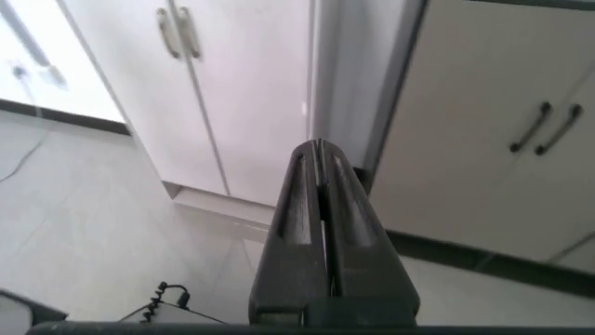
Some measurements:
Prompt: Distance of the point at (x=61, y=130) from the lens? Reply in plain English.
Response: 1.33 m.

